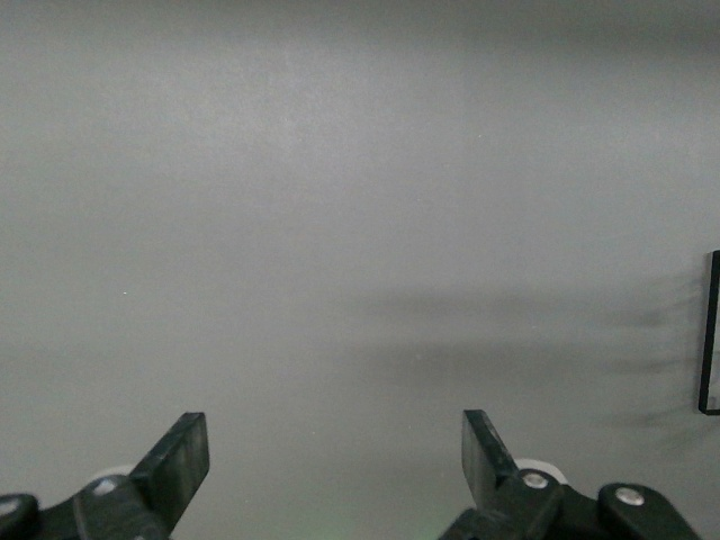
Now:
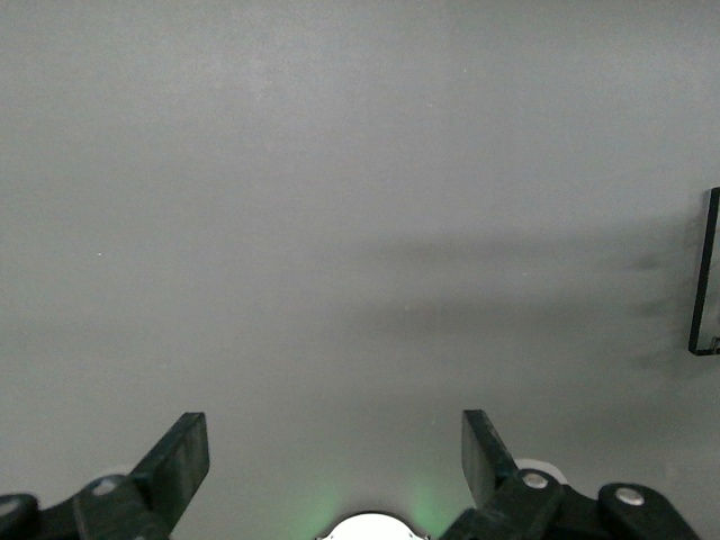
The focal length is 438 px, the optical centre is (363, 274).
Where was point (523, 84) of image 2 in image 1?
[534, 150]
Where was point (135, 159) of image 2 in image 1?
[168, 205]
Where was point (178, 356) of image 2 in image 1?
[191, 396]
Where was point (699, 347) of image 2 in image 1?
[709, 406]
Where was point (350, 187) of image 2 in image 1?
[369, 238]
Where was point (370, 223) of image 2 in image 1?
[387, 273]
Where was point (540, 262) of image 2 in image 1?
[549, 316]
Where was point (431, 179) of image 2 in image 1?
[446, 234]
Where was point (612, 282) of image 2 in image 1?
[620, 338]
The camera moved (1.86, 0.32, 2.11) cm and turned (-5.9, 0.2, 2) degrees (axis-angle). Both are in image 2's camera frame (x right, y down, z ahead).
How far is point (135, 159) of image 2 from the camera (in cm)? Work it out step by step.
Same point in image 1: (168, 205)
Lens distortion: small
Corrected for the turn = (168, 205) rotated by (5.9, -0.2, -2) degrees = (159, 165)
Parallax in x = 159 - 135 = 24 px
Pixels from centre = 159 - 363 = -204 px
Depth = (focal length * move right - pixels from centre * move ahead) / parallax = (438 * 1.86 - (-204) * 2.11) / 24 = (814.68 - (-430.44)) / 24 = 1245.12 / 24 = 51.9 cm
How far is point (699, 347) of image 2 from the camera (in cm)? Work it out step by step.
Same point in image 1: (709, 406)
Lens distortion: small
Corrected for the turn = (709, 406) rotated by (5.9, -0.2, -2) degrees = (702, 346)
Parallax in x = 702 - 699 = 3 px, too small to triangulate
Depth ≈ 58.8 cm
